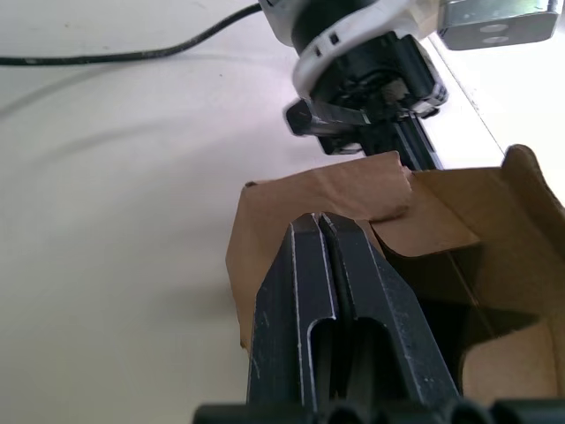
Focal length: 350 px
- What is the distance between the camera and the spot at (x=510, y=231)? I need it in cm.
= 9.1
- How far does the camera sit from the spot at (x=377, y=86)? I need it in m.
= 0.144
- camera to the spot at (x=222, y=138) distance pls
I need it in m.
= 0.186
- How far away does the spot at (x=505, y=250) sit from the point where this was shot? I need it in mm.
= 93
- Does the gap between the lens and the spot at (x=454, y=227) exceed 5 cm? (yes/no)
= Yes.
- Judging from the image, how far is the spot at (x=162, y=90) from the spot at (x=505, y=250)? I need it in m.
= 0.182
